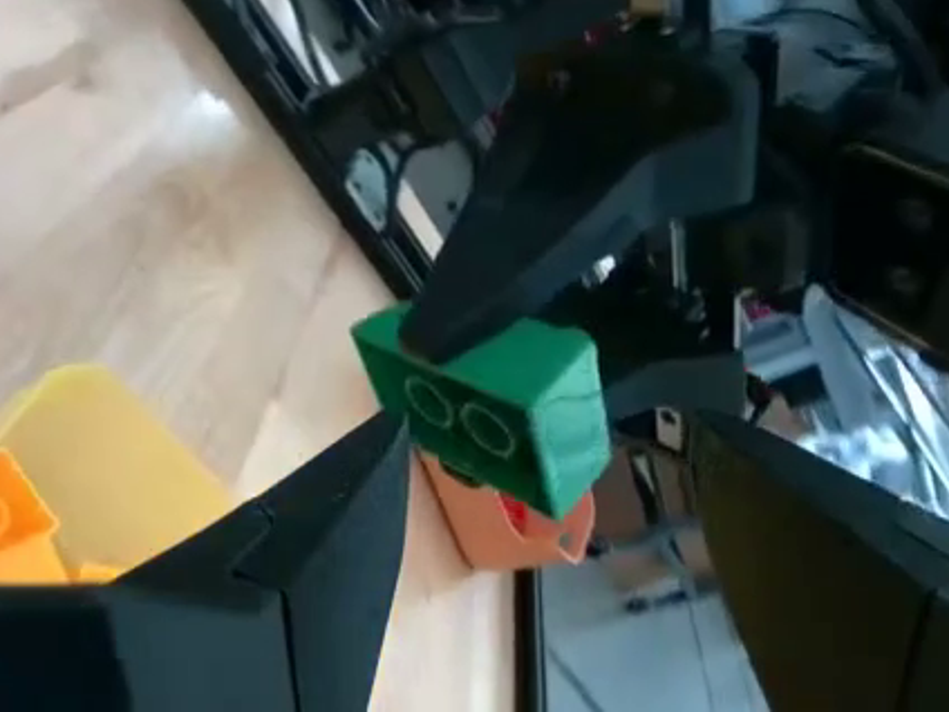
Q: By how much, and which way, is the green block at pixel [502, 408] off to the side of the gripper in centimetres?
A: left: 0.6
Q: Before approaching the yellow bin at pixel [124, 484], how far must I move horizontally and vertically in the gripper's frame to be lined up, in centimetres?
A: left: 12.8, down: 8.1
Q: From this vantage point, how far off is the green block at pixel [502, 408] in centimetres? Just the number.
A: 12.2
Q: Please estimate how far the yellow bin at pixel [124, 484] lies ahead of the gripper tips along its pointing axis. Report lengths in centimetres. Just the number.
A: 10.6
